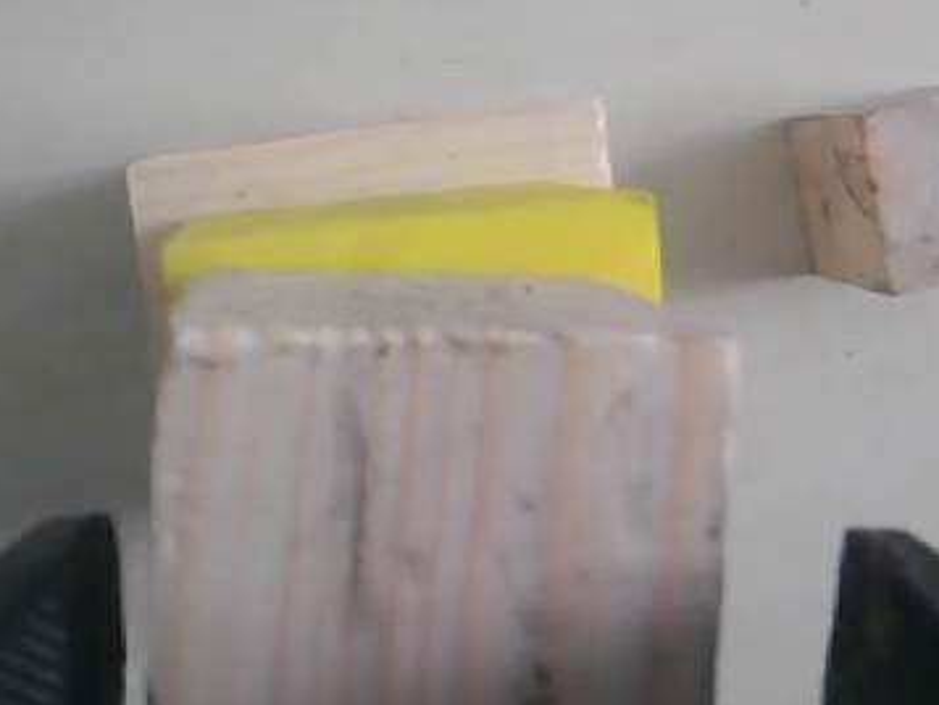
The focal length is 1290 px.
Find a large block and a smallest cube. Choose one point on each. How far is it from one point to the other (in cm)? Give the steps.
Large block: pixel (330, 587), depth: about 10.5 cm
Smallest cube: pixel (924, 188), depth: about 26.9 cm
Difference across the image: about 11.3 cm
Depth difference = 26.9 - 10.5 = 16.4 cm
Distance = sqrt(difference across the image^2 + depth difference^2) = sqrt(11.3^2 + 16.4^2) = 19.9 cm
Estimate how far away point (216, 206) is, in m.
0.208
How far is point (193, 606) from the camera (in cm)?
10.3
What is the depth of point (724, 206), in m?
0.305
